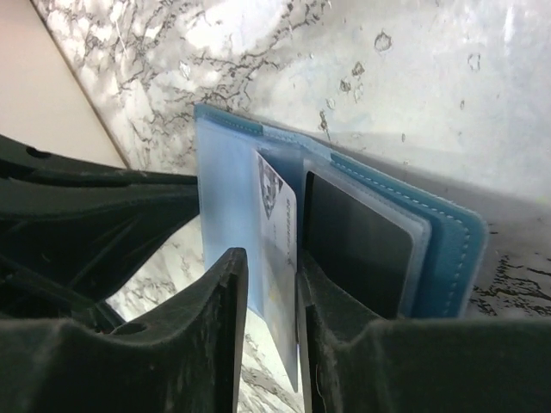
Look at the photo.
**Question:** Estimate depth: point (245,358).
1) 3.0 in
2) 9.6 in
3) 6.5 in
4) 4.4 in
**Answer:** 2

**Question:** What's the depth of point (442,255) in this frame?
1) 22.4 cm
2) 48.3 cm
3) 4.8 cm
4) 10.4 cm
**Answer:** 4

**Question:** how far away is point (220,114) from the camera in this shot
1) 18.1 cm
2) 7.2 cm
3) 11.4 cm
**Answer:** 1

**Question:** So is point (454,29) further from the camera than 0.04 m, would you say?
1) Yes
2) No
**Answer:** 1

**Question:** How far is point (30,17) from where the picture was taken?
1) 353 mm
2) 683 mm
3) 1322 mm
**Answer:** 1

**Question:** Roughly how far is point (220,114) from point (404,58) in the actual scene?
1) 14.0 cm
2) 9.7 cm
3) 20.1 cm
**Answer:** 2

